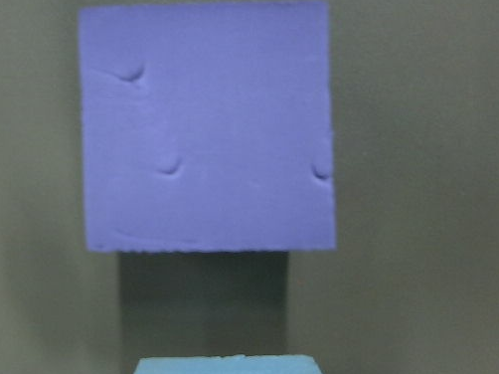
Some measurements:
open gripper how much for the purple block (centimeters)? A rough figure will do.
6cm
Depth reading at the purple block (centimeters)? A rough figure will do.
11cm
